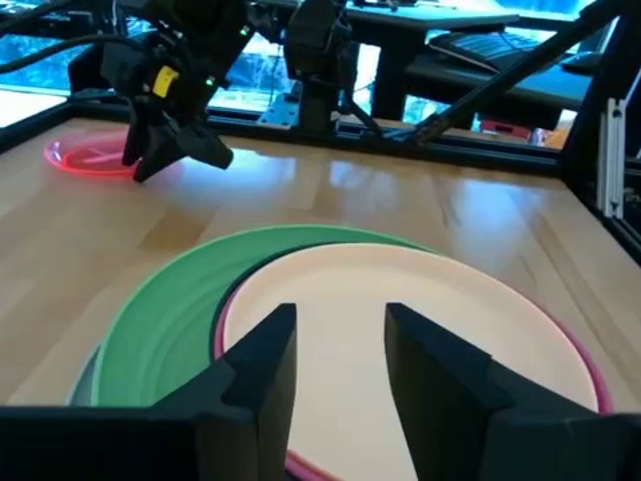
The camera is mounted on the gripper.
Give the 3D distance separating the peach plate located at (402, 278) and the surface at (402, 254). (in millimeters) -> The direct distance between the peach plate located at (402, 278) and the surface at (402, 254) works out to 17 mm.
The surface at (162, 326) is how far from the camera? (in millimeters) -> The distance between the lens and the surface at (162, 326) is 244 mm.
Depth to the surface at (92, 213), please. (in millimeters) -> In this image, the depth of the surface at (92, 213) is roughly 411 mm.
